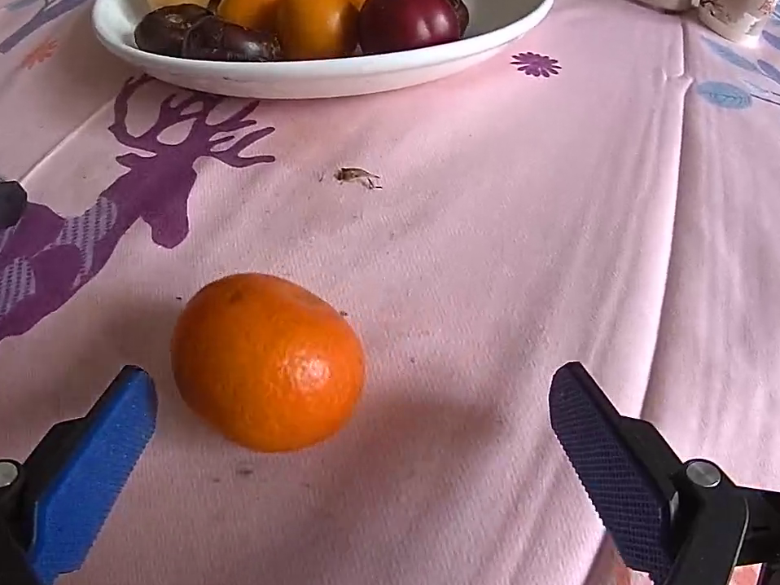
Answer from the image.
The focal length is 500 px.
The vertical direction in the picture that takes the small scrap to the orange near (268, 361) is down.
In distance from the camera, the small scrap compared with the orange near (268, 361) is farther.
To sit at the horizontal centre of the frame, the orange near (268, 361) should move right.
